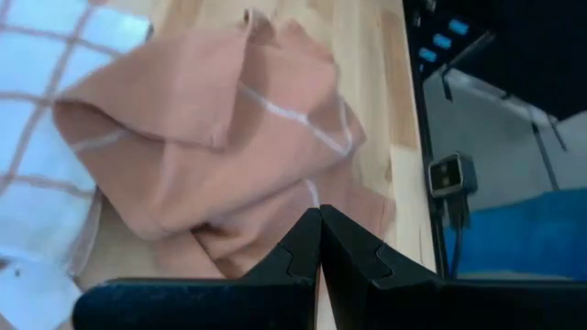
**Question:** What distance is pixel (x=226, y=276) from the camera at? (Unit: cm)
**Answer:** Approximately 24.0 cm

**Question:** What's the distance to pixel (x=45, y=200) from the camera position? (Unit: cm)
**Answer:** Approximately 19.2 cm

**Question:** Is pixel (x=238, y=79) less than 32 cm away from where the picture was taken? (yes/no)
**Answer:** Yes

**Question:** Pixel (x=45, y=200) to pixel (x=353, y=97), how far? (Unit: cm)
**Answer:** Approximately 33.2 cm

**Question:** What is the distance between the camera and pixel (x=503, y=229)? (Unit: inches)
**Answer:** Approximately 31.0 in

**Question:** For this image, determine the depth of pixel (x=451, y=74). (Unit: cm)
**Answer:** Approximately 195.7 cm

